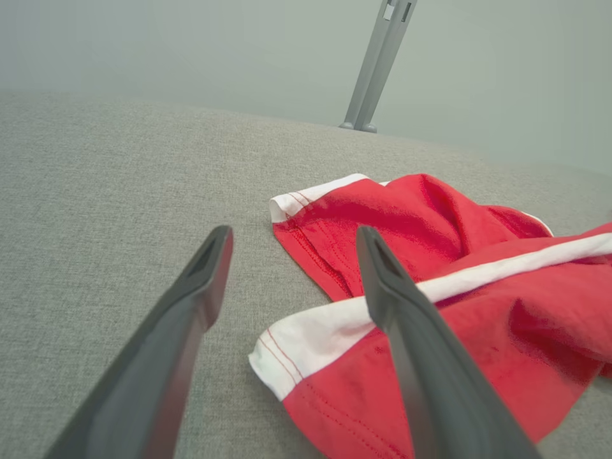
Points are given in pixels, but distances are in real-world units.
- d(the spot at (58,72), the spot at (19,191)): 52.1 centimeters
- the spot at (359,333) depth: 15.7 centimeters
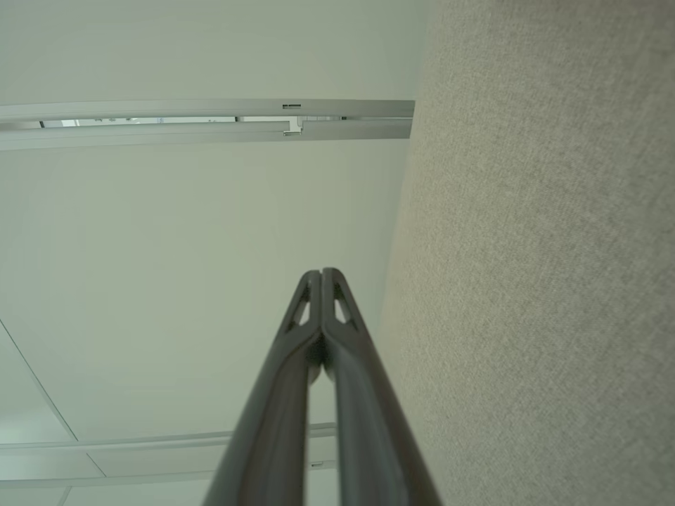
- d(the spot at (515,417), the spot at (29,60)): 82.8 centimeters
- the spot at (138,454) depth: 106.0 centimeters
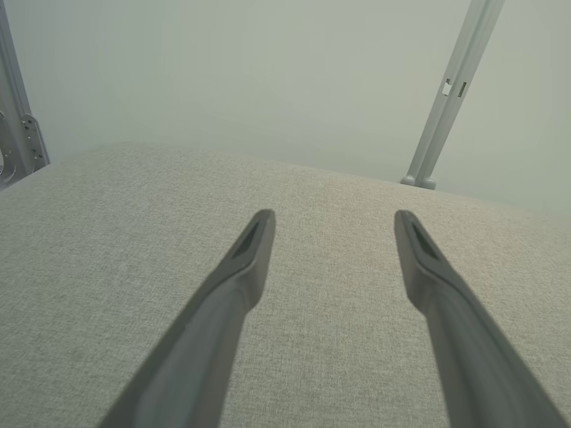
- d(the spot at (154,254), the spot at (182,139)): 55.2 centimeters
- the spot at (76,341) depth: 20.3 centimeters
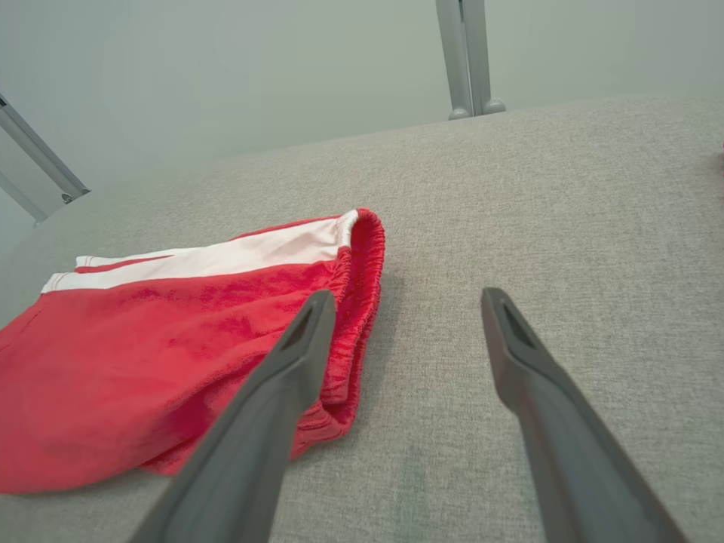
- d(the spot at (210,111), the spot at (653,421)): 84.1 centimeters
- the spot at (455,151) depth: 30.8 centimeters
